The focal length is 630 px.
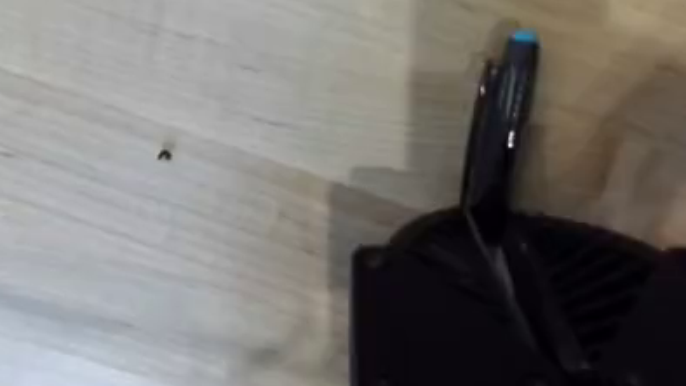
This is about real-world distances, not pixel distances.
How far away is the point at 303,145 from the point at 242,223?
3.3 cm

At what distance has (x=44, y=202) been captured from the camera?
20.4 cm

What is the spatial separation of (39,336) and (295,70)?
0.128 m

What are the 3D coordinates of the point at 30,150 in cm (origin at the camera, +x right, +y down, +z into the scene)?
(-9.8, -1.3, 19.8)

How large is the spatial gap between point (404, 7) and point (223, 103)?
6.2cm

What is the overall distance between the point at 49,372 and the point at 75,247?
50 millimetres

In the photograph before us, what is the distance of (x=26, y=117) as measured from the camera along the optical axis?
0.639 ft

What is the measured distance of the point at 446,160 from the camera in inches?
7.95

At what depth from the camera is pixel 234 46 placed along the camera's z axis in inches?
7.44

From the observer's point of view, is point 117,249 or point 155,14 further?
point 117,249

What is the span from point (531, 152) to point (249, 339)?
0.115 metres

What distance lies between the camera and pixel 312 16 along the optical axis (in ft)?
0.612

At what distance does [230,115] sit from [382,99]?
0.047m

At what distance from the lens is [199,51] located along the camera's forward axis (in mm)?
189

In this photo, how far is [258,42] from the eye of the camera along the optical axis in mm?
189

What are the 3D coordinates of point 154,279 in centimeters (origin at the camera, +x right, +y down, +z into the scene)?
(-6.3, 2.9, 21.4)

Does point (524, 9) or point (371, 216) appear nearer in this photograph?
point (524, 9)

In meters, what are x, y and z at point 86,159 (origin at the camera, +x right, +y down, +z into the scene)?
(-0.081, -0.011, 0.199)

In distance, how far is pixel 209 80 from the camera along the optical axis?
0.630 feet

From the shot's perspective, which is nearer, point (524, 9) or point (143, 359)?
point (524, 9)

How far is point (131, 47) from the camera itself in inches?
7.42
